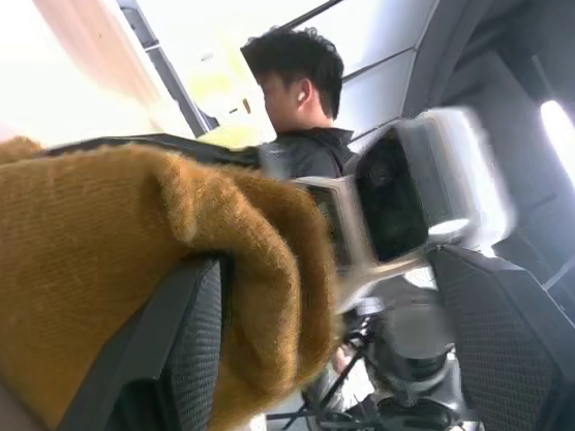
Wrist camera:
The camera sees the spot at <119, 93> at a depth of 377mm.
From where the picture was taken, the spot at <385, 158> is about 132mm away.
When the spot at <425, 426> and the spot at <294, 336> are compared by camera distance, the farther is the spot at <425, 426>.
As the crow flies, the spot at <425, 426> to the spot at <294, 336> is 287mm.
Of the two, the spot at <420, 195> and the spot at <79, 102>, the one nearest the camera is the spot at <420, 195>.
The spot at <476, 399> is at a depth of 80mm.
